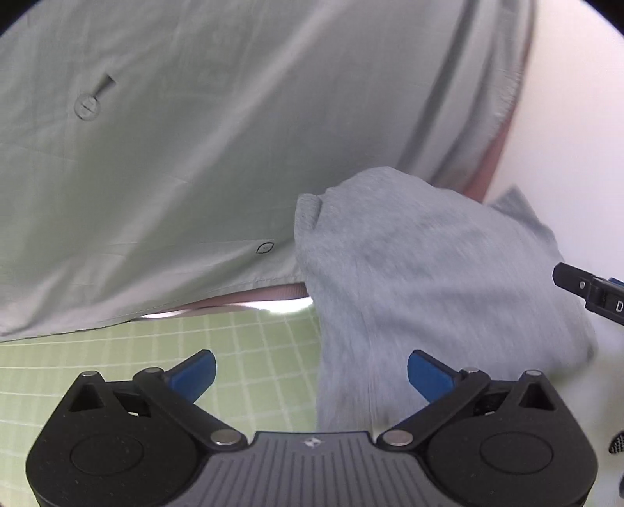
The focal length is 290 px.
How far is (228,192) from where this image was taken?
32.5 centimetres

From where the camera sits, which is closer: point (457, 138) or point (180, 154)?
point (180, 154)

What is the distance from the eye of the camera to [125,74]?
0.180 metres

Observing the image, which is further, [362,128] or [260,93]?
[362,128]

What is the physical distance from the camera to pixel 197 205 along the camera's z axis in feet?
1.061

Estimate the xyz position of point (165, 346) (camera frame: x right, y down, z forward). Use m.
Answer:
(-0.207, 0.091, 0.372)

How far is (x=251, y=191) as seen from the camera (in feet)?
1.098

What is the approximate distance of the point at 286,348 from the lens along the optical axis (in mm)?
406

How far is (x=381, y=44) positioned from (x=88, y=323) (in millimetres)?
552

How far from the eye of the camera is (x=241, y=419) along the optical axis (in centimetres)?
31.0

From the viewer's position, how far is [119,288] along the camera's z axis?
0.359m

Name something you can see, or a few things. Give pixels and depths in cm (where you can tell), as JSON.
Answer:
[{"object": "green grid mat", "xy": [242, 351], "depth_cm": 39.1}, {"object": "grey fleecy garment", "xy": [429, 281]}, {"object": "pale grey-green sheet", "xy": [194, 155], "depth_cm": 27.5}]

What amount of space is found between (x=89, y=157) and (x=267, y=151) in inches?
8.14

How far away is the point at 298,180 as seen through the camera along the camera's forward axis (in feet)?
1.125

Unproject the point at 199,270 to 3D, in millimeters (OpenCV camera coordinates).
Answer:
(-157, -17, 389)

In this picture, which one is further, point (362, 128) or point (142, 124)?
point (362, 128)

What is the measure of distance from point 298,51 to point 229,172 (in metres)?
0.157

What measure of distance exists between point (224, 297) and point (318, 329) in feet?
0.495
